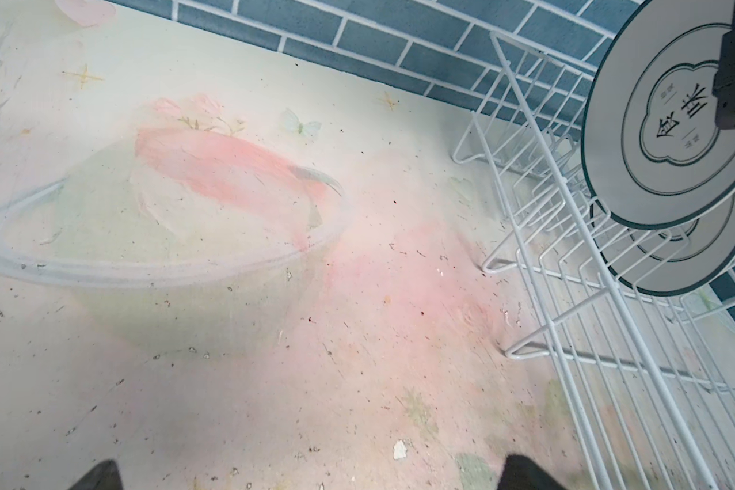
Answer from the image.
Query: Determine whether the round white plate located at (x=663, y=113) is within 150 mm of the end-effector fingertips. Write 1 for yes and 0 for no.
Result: 0
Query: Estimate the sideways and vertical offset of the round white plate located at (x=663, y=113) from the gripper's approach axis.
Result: 272 mm right / 43 mm up
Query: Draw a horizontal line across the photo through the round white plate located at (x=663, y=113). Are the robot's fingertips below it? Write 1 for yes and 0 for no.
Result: 1
